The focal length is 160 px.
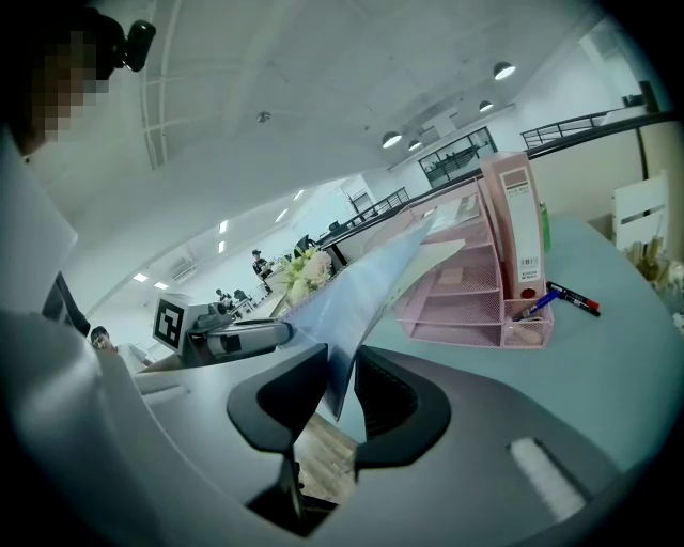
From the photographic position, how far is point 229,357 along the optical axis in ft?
0.522

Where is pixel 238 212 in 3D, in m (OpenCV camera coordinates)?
(-1.834, -0.976, 2.447)

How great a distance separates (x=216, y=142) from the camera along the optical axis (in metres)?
1.767

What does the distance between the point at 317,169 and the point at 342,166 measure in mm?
924

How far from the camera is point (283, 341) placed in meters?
0.180

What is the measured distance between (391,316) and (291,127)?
12.319 feet

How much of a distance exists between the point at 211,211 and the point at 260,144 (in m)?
1.472

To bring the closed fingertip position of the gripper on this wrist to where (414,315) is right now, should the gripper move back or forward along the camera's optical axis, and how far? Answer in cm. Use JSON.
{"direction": "forward", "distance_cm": 25.0}

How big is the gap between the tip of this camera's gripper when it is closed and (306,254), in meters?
0.436

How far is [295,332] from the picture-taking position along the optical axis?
0.180 meters

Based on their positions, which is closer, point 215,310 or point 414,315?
point 215,310

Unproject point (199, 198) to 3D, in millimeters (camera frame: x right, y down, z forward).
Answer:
(-2224, -1074, 1868)

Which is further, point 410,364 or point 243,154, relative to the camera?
point 243,154

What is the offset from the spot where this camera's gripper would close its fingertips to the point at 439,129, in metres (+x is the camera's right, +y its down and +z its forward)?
(3.374, -4.879, 3.958)

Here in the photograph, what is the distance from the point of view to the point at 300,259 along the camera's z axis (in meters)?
0.509

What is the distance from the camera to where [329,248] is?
117.7 centimetres

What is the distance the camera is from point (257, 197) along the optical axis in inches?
103.71

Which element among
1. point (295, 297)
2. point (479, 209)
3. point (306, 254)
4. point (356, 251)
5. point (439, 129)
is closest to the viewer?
point (479, 209)

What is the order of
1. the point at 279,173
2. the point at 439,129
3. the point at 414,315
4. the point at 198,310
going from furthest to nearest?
the point at 439,129
the point at 279,173
the point at 414,315
the point at 198,310

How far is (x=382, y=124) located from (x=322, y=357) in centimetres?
578.5

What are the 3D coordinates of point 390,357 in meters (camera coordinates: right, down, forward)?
(0.026, 0.049, 0.078)

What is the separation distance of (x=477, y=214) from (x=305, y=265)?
0.444 m

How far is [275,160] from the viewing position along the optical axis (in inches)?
103.47

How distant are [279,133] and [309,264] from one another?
3.439 m

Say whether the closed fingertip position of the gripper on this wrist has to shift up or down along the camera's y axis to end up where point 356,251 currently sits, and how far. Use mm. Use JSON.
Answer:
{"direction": "up", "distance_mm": 161}

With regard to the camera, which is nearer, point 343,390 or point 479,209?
point 343,390

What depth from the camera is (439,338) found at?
0.343 m
